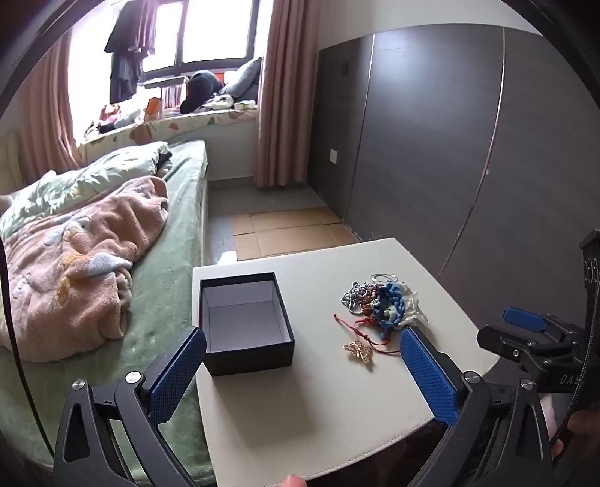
Is the point at [288, 134] or is the point at [323, 237] the farther one from the camera? The point at [288, 134].
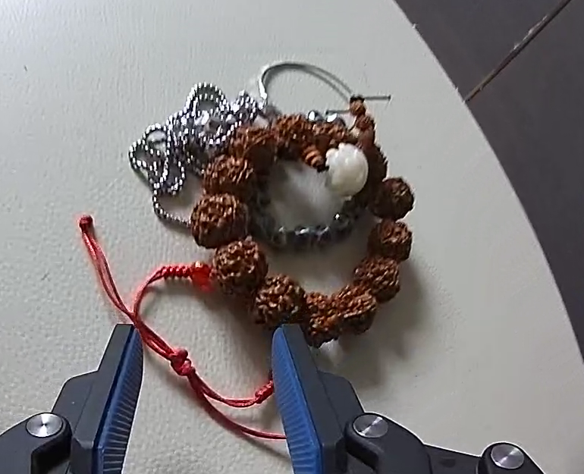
Is the point at [49, 428] or is the point at [172, 90] the farther one from the camera? The point at [172, 90].
